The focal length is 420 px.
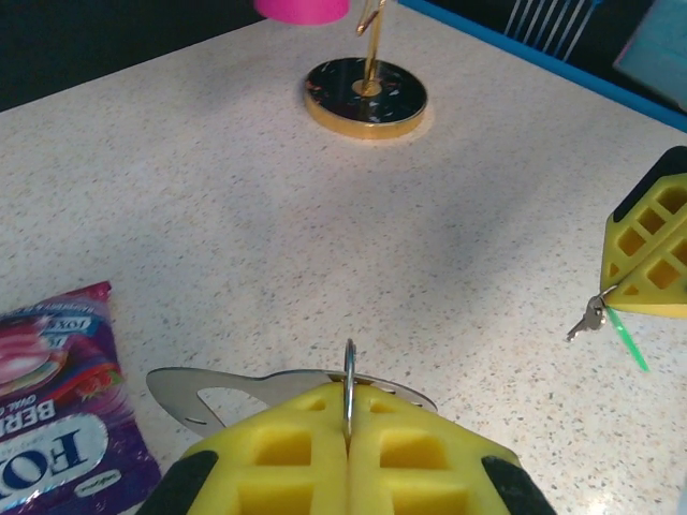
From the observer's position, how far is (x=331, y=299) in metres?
0.35

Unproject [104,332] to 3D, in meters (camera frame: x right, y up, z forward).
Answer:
(-0.170, -0.054, 0.295)

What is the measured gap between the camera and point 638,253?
177 mm

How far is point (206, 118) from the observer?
487 mm

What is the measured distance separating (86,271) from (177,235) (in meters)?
0.08

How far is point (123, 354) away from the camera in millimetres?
307

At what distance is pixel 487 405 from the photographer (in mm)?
308

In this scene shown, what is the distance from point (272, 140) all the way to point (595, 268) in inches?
14.25

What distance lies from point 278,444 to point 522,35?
0.81 m

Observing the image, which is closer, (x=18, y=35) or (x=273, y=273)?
(x=273, y=273)

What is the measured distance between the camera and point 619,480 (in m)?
0.28

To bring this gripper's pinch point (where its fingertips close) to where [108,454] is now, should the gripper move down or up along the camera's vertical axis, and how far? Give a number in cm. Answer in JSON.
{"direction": "down", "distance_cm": 8.4}

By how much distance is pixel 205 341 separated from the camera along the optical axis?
31.9cm

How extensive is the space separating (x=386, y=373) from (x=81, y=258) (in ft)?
0.90

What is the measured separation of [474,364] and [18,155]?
48.5 cm

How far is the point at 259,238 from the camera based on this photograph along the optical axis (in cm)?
38.5

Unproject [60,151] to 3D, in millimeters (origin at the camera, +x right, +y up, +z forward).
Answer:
(-295, 110, 431)

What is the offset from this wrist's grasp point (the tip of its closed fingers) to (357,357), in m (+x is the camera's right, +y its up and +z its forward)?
(0.010, -0.044, 0.230)

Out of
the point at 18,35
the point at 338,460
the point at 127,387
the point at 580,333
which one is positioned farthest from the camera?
the point at 18,35

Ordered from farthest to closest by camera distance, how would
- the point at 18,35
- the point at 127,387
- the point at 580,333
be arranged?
the point at 18,35 > the point at 580,333 > the point at 127,387

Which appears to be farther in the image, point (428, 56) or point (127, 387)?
point (428, 56)

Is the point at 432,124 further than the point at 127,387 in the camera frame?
Yes

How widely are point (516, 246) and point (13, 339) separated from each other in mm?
416

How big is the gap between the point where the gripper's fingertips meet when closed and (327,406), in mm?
14

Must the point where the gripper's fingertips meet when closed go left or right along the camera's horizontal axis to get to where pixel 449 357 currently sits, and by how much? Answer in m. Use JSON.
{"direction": "right", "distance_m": 0.082}

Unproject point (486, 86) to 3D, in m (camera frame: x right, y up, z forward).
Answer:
(0.204, 0.242, 0.590)

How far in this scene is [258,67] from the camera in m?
0.57
